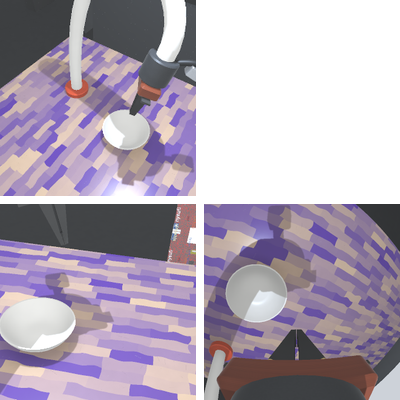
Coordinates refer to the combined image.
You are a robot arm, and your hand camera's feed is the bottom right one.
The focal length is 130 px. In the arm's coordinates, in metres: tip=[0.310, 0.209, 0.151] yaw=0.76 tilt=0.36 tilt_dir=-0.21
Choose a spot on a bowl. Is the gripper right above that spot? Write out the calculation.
Bowl: pixel (256, 293)
Spot straight below the gripper: (280, 287)
Error right in the image ≈ -0.065 m
Error up in the image ≈ -0.016 m
Image right, in the arm's axes = (cos(yaw), sin(yaw)) = (cos(0.76), sin(0.76)) = (0.725, 0.689)
Image up, in the arm's axes = (-sin(yaw), cos(yaw)) = (-0.689, 0.725)
Move = error right × image right + error up × image up = -0.065 × (0.725, 0.689) + (-0.016) × (-0.689, 0.725) = (-0.036, -0.056) m
Target = tip + move = (0.310, 0.209) + (-0.036, -0.056) = (0.274, 0.153) m
Length of the move = √((-0.036)² + (-0.056)²) = 0.067 m
Lined up (within 0.02 m)? 0.067 ≥ 0.02, so no
